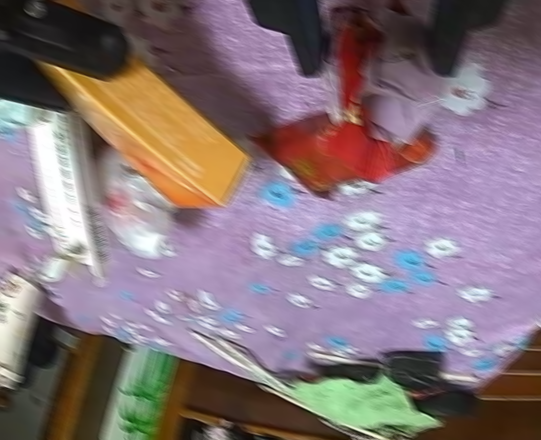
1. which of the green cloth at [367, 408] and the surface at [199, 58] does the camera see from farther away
The green cloth at [367, 408].
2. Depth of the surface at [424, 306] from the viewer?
326 millimeters.
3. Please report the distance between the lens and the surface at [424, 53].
105 millimeters.
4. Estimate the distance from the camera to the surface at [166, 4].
172 millimeters.
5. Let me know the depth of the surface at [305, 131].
185 millimeters.
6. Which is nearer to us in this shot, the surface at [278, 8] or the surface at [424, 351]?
The surface at [278, 8].
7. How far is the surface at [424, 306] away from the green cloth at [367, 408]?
208 millimeters.
